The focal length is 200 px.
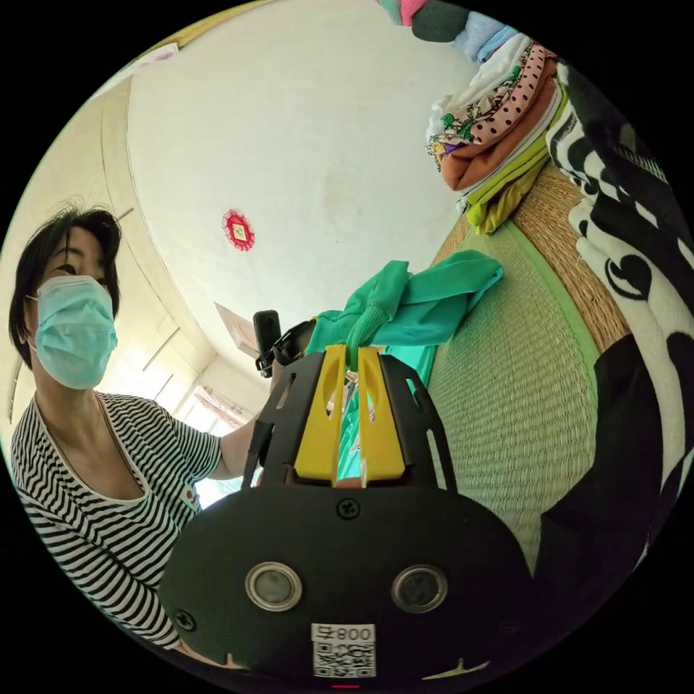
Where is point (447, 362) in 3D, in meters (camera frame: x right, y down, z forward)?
(0.128, 0.014, 0.239)

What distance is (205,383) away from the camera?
308.1 centimetres

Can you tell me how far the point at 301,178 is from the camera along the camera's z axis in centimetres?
59.9

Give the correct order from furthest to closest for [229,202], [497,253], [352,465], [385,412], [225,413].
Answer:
[225,413] → [229,202] → [352,465] → [497,253] → [385,412]

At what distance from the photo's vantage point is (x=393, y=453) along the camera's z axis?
0.064 metres

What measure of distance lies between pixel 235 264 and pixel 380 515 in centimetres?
150.5

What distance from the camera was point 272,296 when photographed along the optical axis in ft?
4.210

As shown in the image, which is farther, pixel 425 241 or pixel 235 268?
pixel 235 268

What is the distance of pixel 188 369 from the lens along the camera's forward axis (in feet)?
9.138

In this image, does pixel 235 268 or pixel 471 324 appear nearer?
pixel 471 324

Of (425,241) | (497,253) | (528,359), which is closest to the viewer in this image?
(528,359)

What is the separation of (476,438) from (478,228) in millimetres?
274

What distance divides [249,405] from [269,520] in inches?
139.80

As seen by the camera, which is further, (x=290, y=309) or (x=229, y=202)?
(x=290, y=309)

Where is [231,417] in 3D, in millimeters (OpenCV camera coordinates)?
(-1887, 1076, 2896)

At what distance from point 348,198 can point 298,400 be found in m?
0.784

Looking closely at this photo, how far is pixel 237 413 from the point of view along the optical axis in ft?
9.620

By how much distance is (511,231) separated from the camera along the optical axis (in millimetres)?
177

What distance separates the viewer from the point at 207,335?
283.1cm

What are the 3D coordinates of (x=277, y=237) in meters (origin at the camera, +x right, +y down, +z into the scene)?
(-0.347, -0.564, 0.879)

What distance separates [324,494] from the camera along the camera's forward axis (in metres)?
0.047

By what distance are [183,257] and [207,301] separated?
0.579 meters
